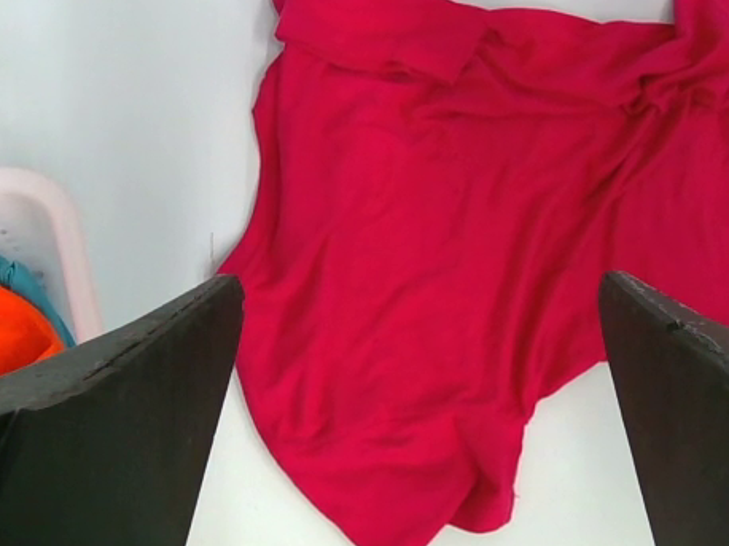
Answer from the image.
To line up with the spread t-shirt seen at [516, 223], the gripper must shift right.
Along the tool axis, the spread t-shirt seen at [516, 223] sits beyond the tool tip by 0.253 m.
